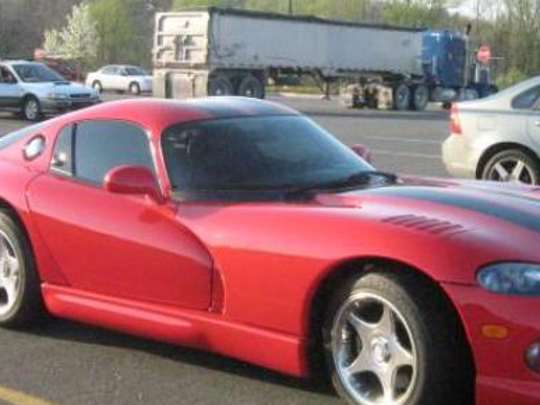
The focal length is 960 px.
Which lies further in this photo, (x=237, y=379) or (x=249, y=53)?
(x=249, y=53)

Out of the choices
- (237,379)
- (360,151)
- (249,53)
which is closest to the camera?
(237,379)

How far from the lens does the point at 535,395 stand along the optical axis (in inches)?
138

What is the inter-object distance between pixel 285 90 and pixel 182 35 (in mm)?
23496

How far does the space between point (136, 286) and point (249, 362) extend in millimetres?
704

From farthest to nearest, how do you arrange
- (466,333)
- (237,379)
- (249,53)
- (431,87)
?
1. (431,87)
2. (249,53)
3. (237,379)
4. (466,333)

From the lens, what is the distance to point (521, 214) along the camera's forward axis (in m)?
4.13

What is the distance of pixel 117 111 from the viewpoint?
17.3ft

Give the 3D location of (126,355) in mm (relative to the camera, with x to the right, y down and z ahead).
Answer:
(-737, 785, 5016)

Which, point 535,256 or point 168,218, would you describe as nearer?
point 535,256

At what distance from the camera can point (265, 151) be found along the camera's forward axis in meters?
4.97

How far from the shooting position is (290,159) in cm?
496

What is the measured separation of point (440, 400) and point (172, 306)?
1.43 meters

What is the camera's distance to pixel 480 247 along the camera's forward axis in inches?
147

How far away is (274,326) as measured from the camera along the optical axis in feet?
13.7

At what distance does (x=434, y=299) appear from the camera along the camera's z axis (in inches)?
147

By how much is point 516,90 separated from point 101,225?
18.4ft

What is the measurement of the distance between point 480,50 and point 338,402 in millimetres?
41201

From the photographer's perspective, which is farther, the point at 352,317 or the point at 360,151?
the point at 360,151

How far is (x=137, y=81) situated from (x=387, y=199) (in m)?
42.7

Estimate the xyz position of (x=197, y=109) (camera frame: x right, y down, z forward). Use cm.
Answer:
(-39, -50, 515)

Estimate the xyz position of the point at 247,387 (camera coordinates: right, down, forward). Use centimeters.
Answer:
(-10, 85, 445)

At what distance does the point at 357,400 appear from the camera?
3952 mm
